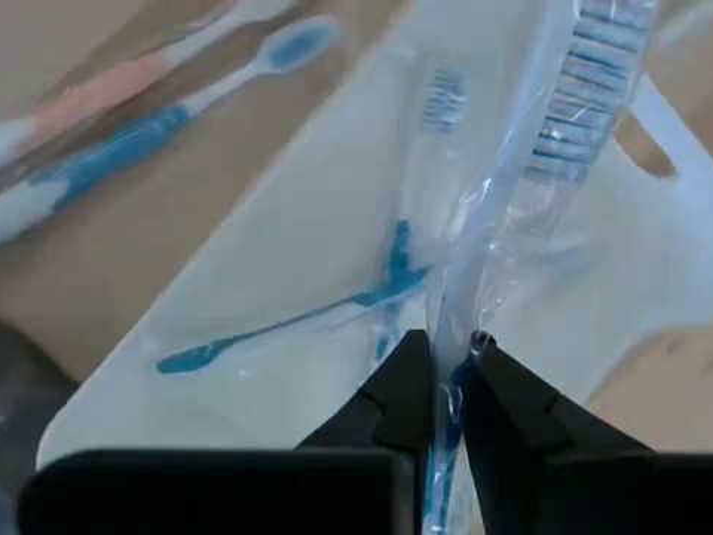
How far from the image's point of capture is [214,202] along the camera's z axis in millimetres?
197

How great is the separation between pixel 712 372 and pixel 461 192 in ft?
0.584

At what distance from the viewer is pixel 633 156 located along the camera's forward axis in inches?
8.26

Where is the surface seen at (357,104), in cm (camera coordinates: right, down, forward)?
(0.1, -6.4, 19.1)

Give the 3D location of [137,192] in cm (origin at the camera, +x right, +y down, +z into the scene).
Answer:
(-8.4, -2.9, 19.3)

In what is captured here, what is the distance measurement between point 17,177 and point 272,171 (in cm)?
9.1

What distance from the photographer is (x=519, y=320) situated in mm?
220

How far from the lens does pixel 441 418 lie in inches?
3.62

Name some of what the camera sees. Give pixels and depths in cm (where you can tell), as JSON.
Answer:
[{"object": "blue handle", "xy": [447, 349], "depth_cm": 9.8}, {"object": "small white tray", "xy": [667, 223], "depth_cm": 21.8}, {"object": "clear wrapper", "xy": [577, 82]}]

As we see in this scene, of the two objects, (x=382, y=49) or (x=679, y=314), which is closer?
(x=382, y=49)

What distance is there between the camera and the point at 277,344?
206 millimetres

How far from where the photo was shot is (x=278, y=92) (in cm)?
19.0

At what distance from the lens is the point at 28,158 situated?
18.6 cm

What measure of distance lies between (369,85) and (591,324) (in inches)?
5.98

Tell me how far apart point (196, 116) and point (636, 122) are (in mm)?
188

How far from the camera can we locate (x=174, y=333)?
0.665 ft

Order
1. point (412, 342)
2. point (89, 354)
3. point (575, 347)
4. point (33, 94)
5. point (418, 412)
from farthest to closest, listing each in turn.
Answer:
point (575, 347) → point (89, 354) → point (33, 94) → point (412, 342) → point (418, 412)

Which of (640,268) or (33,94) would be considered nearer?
(33,94)
